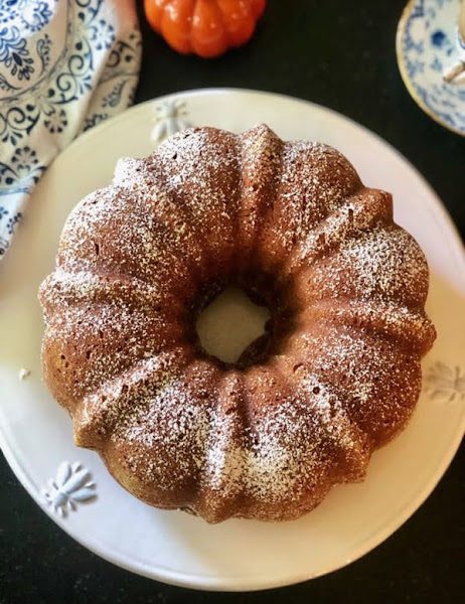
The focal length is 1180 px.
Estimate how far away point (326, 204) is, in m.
0.78
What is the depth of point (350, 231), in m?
0.77
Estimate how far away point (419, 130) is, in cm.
88.4
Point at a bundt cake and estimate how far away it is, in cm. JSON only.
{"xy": [284, 373], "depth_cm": 75.6}
